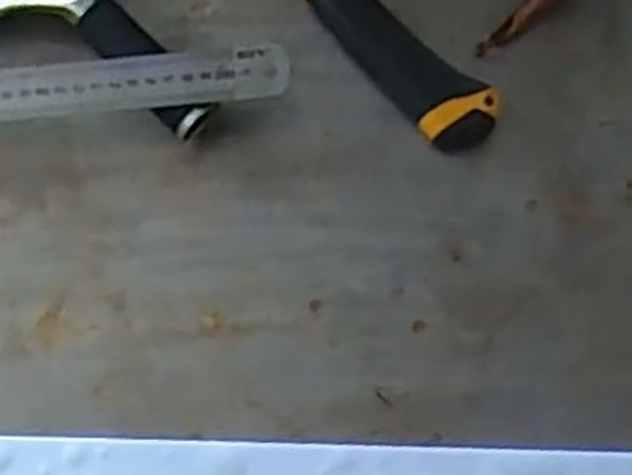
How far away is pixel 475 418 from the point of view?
1.793 ft

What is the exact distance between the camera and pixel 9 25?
57.9 centimetres

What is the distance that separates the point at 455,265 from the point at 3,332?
253 mm

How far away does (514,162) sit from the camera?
0.57m

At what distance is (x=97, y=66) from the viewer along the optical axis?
21.71 inches

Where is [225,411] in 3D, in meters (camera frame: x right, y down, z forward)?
(-0.049, 0.094, 0.545)

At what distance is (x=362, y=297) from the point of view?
0.56m

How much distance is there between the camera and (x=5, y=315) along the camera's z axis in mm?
558

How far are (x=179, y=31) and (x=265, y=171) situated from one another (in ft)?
0.31

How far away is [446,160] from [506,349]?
0.11 m

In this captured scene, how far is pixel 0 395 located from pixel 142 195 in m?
0.14

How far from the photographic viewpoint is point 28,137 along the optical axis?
22.67 inches

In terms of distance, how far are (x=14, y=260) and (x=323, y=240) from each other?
0.572 feet

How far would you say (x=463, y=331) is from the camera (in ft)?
1.82

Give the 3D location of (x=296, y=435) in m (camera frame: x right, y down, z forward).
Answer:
(-0.011, 0.107, 0.544)

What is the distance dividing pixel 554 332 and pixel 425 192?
104mm

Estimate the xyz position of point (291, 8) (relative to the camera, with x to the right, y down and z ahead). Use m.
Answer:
(-0.014, -0.131, 0.591)

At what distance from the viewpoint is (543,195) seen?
569 mm
